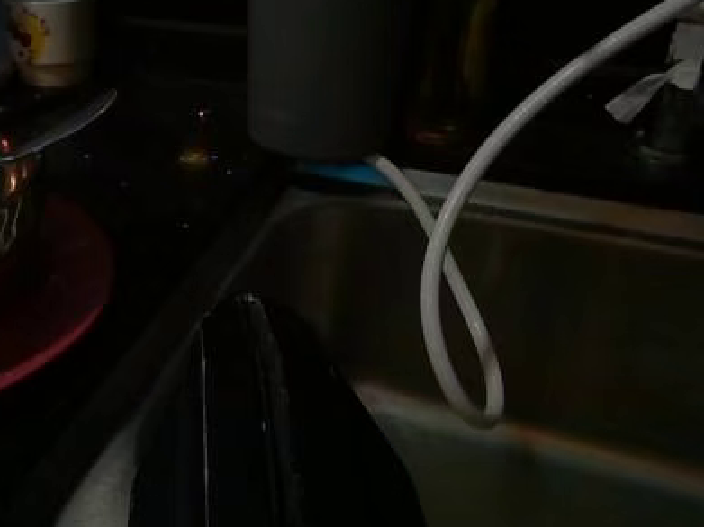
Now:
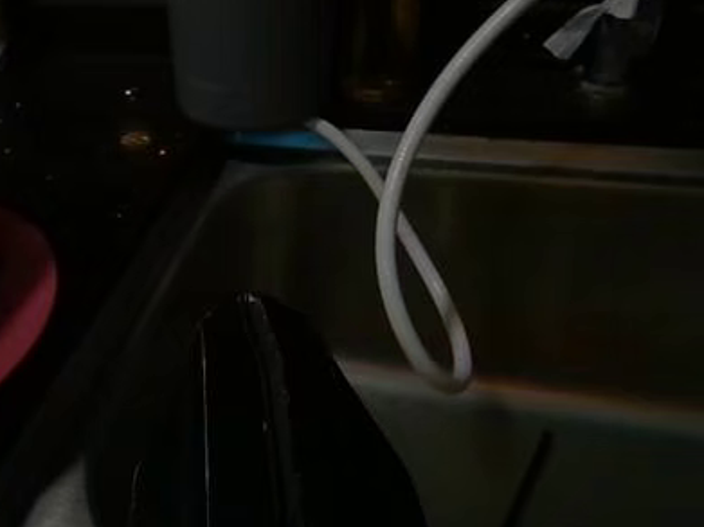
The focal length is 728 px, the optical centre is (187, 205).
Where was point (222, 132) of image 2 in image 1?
[286, 159]
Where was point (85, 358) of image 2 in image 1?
[144, 350]
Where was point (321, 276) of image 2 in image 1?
[366, 305]
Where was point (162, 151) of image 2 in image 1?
[229, 172]
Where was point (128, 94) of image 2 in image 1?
[201, 115]
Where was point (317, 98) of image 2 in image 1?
[380, 136]
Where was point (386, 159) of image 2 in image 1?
[439, 200]
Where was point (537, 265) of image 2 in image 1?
[579, 318]
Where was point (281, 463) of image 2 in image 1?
on the gripper
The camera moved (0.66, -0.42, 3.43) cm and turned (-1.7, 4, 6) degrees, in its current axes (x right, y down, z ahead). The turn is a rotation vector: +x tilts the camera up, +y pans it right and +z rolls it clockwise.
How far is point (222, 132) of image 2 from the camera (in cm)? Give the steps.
Match in image 1: (286, 159)
Lens distortion: small
With the camera's turn undone = (286, 159) rotated by (1.7, -4, -6) degrees = (228, 130)
Disparity in x = 228 - 222 = 6 px, too small to triangulate
Estimated depth: about 52.8 cm
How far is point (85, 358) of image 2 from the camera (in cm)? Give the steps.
Match in image 1: (144, 350)
Lens distortion: small
With the camera's turn undone = (144, 350) rotated by (1.7, -4, -6) degrees = (107, 335)
Disparity in y = 335 - 358 = -23 px
Pixels from centre = 335 - 205 = 130 px
Depth = (focal length * move down - pixels from centre * move ahead) / disparity = (728 * (-0.42) - 130 * 3.43) / (-23) = (-305.76 - 445.9) / (-23) = -751.66 / (-23) = 32.7 cm
